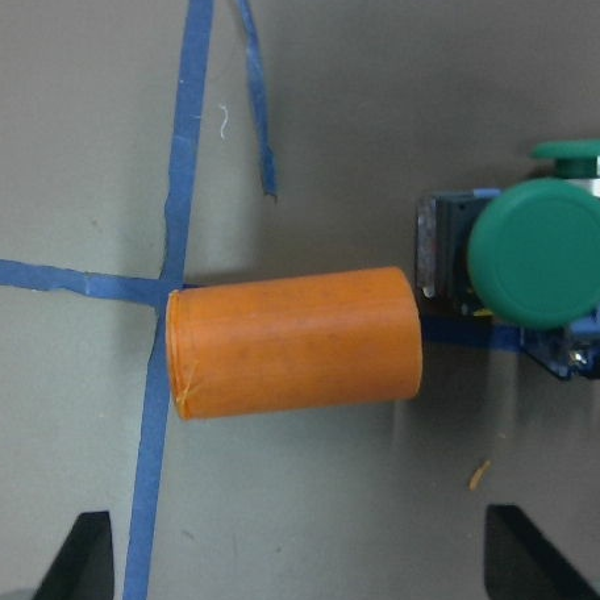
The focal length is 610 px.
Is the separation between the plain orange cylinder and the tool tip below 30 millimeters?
No.
